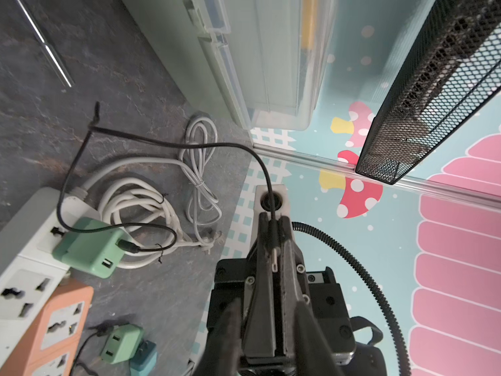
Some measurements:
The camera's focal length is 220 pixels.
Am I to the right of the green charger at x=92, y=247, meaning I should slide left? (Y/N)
Y
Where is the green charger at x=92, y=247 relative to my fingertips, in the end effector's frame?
left by 6.0 in, down by 1.6 in, forward by 3.6 in
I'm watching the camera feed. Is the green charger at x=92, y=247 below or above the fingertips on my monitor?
above
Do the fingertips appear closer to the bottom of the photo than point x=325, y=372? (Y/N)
N
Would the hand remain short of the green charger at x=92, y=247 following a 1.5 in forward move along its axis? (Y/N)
Y
